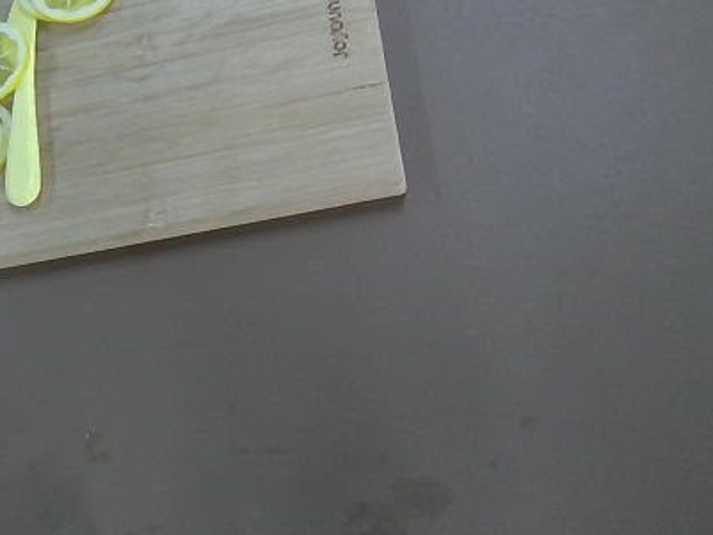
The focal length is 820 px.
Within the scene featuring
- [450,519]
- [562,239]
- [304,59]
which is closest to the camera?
[450,519]

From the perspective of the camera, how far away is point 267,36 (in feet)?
1.61

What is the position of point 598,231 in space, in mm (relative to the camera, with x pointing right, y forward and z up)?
(128, 446, 19)

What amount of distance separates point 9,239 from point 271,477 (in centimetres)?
20.9

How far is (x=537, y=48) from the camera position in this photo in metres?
0.48

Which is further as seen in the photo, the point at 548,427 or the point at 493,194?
the point at 493,194

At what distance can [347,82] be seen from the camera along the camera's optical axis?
47.3 centimetres

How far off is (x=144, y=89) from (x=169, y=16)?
0.05 meters

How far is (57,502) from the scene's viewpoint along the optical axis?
447 mm

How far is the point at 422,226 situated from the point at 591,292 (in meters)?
0.10

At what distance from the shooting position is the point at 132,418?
0.45 meters

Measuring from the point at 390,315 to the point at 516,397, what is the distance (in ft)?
0.26

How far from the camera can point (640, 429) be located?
41.6 cm

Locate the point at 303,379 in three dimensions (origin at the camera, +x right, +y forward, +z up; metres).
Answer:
(-0.029, 0.446, -0.061)

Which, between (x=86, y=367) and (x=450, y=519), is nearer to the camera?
(x=450, y=519)

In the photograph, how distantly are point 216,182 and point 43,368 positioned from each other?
14.8 centimetres

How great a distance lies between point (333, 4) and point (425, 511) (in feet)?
0.96

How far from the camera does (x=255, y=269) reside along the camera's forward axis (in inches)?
18.41

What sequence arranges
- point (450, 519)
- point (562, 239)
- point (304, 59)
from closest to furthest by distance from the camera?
1. point (450, 519)
2. point (562, 239)
3. point (304, 59)

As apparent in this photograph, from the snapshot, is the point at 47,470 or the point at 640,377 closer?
the point at 640,377

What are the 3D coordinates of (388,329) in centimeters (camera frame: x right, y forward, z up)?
(1.7, 44.7, -3.4)

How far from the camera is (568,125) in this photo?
464 millimetres

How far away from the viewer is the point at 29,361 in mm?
472
